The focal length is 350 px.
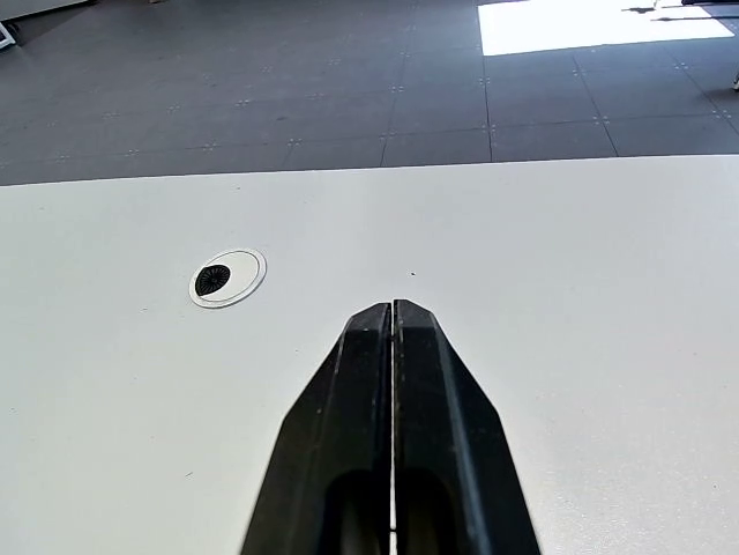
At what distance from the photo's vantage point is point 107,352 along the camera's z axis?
0.827 feet

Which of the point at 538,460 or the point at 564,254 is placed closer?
the point at 538,460

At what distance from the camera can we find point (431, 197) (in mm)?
300

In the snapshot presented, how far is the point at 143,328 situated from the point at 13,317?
0.439 feet

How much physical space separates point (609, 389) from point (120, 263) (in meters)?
0.38

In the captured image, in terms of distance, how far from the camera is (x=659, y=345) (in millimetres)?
198

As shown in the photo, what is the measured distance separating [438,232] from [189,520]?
23.6 centimetres

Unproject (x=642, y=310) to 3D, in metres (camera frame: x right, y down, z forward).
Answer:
(0.155, 0.010, 0.212)

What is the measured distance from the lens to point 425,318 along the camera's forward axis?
0.08 metres

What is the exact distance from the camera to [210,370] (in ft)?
0.76

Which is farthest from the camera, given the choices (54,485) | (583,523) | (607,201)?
(607,201)

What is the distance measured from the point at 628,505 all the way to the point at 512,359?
3.27 inches

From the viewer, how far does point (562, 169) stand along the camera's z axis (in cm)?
29.5

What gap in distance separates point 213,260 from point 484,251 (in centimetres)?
21.9

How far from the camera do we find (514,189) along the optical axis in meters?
0.29

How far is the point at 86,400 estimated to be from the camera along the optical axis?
231 mm

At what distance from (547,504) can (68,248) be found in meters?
0.43

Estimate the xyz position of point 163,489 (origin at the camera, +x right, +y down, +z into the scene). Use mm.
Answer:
(-119, 105, 189)

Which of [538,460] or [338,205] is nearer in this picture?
[538,460]

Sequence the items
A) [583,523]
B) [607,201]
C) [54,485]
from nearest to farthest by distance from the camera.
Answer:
[583,523] → [54,485] → [607,201]

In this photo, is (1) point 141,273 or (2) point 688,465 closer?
(2) point 688,465

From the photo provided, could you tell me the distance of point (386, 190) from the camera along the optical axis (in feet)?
1.03

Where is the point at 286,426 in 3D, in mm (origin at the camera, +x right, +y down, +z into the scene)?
(-17, 23, 62)
